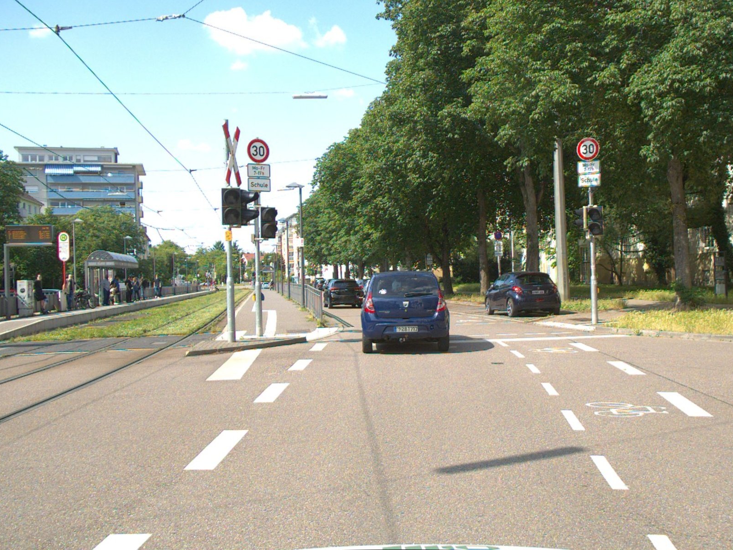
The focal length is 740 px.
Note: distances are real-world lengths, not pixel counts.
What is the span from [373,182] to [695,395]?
30833 mm

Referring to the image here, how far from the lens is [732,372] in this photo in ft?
35.2

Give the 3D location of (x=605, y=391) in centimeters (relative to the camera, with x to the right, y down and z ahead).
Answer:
(308, 144, 941)

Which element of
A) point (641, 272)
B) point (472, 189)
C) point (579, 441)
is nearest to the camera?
point (579, 441)

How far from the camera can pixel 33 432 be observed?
24.8 ft

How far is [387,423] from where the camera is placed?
7.73m

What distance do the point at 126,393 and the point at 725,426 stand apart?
740cm

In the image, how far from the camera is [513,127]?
24.7 m

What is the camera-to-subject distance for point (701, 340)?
1468cm

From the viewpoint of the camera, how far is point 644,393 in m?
9.22

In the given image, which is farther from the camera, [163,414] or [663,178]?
[663,178]

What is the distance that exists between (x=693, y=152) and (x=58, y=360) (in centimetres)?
1631

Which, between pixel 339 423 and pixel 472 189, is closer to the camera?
pixel 339 423

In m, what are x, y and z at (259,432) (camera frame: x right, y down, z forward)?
(-1.06, 1.49, 7.42)

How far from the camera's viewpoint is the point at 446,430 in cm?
734

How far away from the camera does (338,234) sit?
2960 inches

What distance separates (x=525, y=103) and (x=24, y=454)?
16.1m

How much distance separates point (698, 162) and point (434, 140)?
12.6 meters

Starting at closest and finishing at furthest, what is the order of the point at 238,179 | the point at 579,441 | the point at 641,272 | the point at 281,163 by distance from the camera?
the point at 579,441
the point at 238,179
the point at 281,163
the point at 641,272

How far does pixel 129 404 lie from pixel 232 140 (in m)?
7.93

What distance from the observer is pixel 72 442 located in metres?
7.08

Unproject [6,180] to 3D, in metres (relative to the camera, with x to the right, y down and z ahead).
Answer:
(-27.91, -6.99, 58.70)

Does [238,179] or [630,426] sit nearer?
[630,426]
